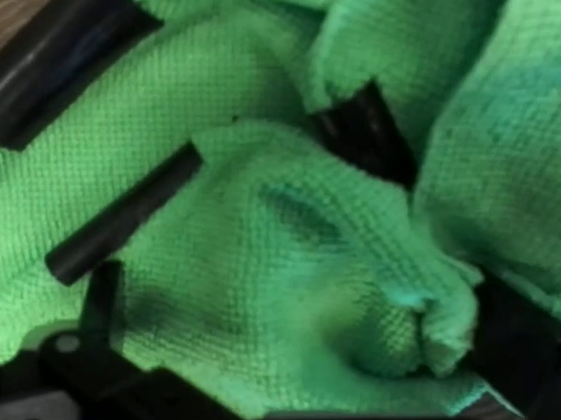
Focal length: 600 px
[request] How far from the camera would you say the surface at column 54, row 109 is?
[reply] 14 cm
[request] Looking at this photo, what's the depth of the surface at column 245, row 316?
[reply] 14 cm
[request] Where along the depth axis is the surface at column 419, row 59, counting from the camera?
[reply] 14 cm
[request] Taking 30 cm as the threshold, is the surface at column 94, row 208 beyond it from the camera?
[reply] no
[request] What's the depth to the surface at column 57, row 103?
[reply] 14 cm
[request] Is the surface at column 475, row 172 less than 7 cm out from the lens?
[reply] no
